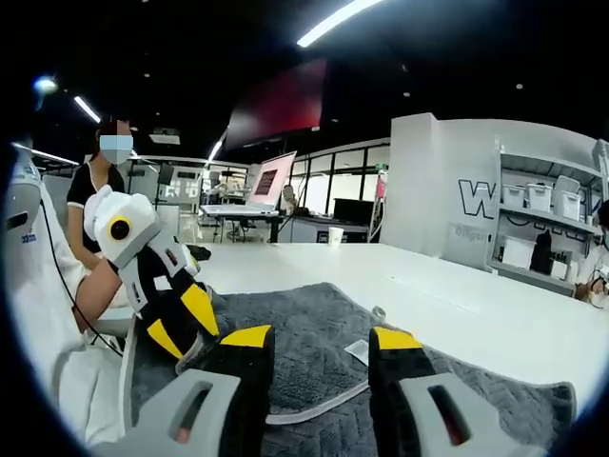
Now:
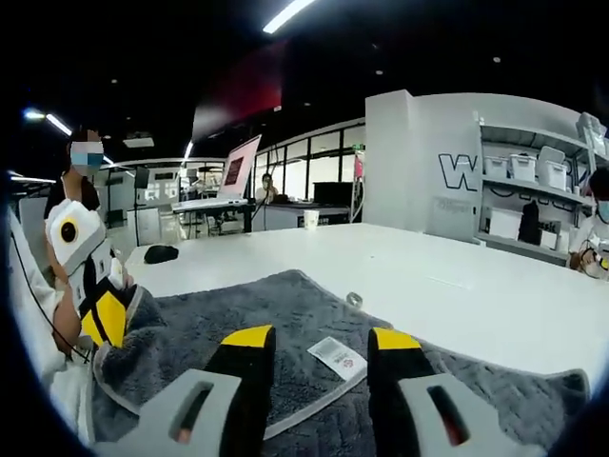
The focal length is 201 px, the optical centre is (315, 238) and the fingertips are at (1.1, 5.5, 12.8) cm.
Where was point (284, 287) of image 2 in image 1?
[318, 296]
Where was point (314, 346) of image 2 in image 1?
[349, 346]
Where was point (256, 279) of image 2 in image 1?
[292, 288]
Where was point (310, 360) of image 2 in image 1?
[347, 356]
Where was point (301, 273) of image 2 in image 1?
[332, 286]
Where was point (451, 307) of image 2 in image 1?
[460, 326]
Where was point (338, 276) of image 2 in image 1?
[363, 291]
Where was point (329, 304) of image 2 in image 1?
[359, 314]
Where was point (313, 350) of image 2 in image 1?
[349, 349]
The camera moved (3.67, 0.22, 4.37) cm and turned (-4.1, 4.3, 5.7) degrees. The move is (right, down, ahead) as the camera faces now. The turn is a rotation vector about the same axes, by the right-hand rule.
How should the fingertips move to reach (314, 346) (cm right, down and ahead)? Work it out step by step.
Same point in image 1: (349, 346)
Lens distortion: too large to triangulate
Depth by eye ≈ 17.7 cm
Right of the camera ≈ -0.1 cm
Down from the camera ≈ 10.5 cm
Offset = (right, down, depth) − fingertips = (-0.1, 10.5, 17.7) − (1.1, 5.5, 12.8) = (-1.2, 5.0, 4.9) cm
Would the fingertips close on that exact spot? no
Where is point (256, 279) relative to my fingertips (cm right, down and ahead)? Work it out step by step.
Same point in image 1: (292, 288)
Lens distortion: too large to triangulate
Depth by eye ≈ 34.8 cm
Right of the camera ≈ -10.7 cm
Down from the camera ≈ 7.4 cm
Offset = (right, down, depth) − fingertips = (-10.7, 7.4, 34.8) − (1.1, 5.5, 12.8) = (-11.8, 1.9, 22.0) cm
Would the fingertips close on that exact spot? no
